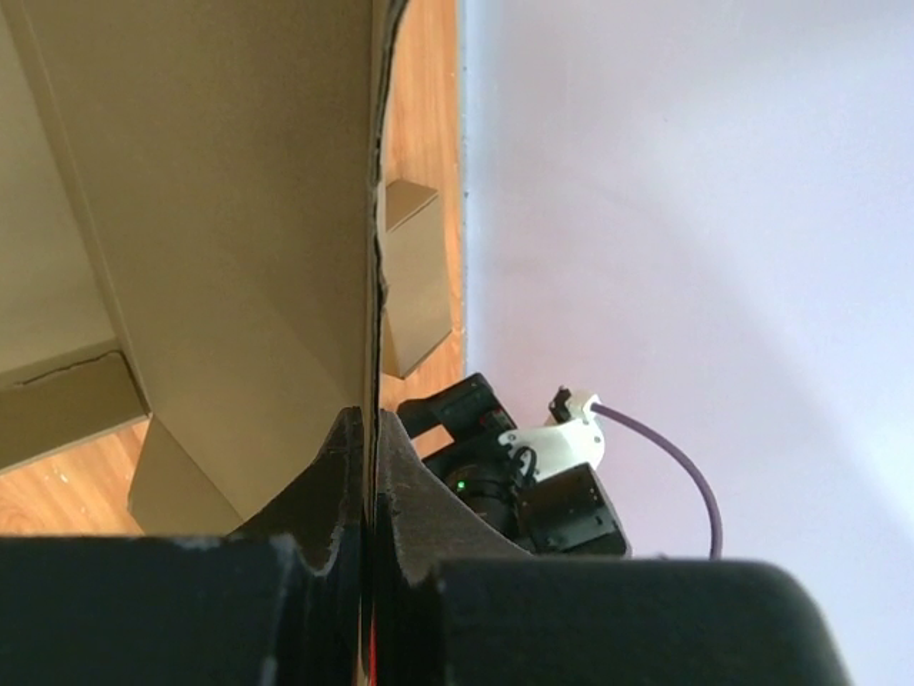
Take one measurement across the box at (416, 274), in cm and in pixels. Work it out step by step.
Real size ≈ 19.2 cm
Edges: (416, 185), (416, 368)
Apparent size = 368 − 185 = 183 px
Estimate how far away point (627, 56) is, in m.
0.53
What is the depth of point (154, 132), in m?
0.19
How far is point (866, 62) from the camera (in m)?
0.43
